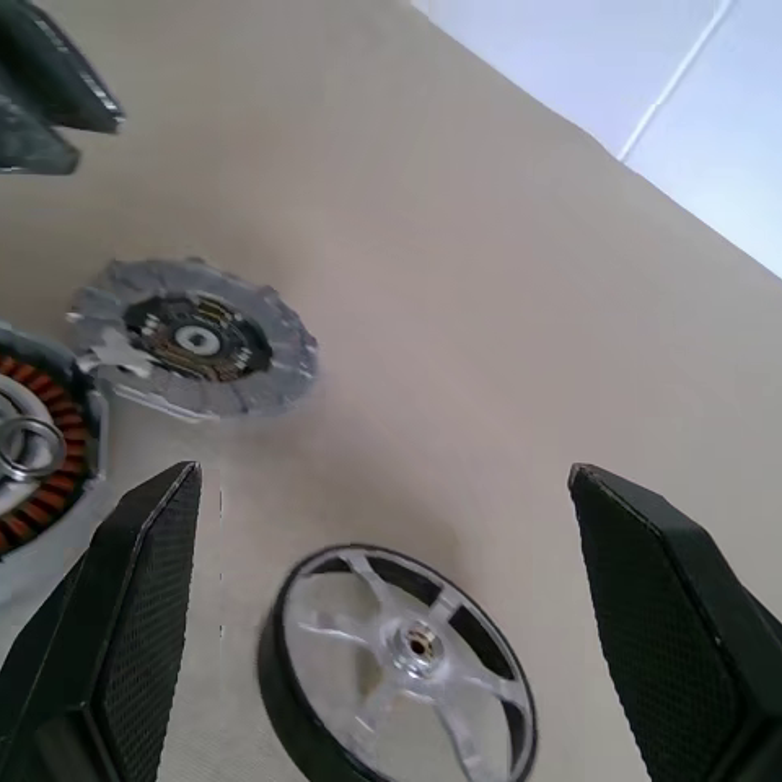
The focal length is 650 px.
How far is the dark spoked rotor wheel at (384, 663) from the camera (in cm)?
18.8
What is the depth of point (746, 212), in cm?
51.9
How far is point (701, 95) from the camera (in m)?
0.521
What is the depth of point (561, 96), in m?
0.601
